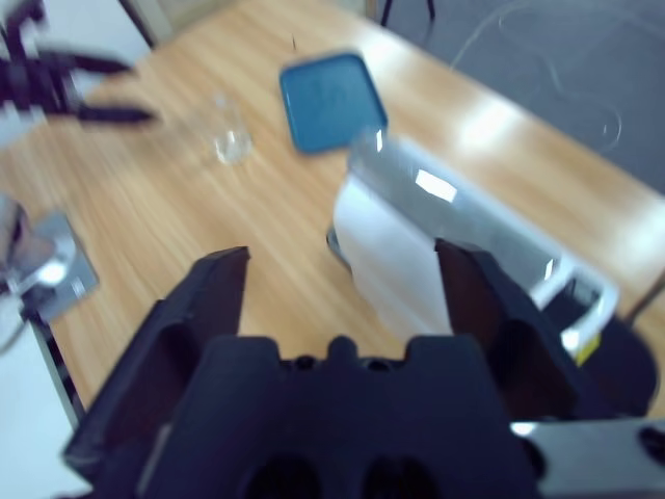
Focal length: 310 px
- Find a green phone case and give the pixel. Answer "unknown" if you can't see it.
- unknown
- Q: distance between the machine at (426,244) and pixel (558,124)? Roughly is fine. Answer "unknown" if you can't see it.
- 165 cm
